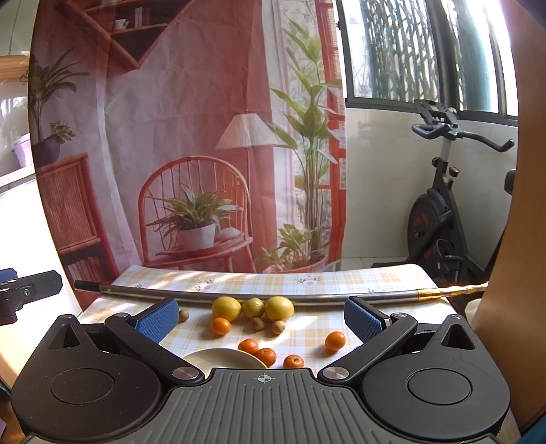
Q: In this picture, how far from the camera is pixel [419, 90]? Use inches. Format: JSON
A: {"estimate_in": 48.9}
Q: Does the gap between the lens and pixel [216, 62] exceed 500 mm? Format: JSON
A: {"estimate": true}
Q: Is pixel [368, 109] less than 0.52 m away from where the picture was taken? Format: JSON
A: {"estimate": false}
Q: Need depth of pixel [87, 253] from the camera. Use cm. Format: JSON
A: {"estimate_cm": 72.6}
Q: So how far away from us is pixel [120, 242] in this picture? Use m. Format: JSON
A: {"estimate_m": 0.781}
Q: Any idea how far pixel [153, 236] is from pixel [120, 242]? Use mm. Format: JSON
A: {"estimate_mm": 121}
